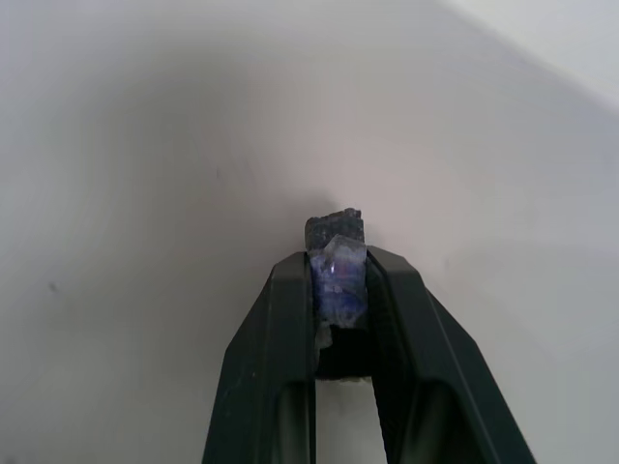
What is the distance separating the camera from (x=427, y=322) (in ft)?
0.21

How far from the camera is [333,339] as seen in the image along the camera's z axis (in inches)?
3.11

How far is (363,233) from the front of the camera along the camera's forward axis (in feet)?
0.30

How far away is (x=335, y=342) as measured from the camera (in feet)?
0.26

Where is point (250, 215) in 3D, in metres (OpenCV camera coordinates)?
(-0.016, -0.005, 0.111)

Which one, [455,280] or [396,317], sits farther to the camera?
[455,280]

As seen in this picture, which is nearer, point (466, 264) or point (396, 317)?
point (396, 317)

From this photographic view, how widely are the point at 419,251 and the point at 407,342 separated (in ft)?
0.18

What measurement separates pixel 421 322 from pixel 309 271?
27 millimetres

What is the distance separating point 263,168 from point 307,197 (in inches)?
0.64

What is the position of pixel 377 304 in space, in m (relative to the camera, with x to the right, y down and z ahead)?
(0.014, 0.014, 0.075)

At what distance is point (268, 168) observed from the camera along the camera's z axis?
11.8 centimetres

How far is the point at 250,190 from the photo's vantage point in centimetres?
11.4

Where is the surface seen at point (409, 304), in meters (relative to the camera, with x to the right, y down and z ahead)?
(0.019, 0.013, 0.068)

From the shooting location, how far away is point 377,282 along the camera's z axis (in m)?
0.08

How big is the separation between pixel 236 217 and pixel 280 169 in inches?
0.84

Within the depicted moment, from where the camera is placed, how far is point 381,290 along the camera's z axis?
7.3 centimetres

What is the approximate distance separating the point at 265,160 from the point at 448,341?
7.8 centimetres

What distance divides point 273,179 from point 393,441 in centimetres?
7.7

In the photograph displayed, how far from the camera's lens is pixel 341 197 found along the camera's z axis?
11.7cm
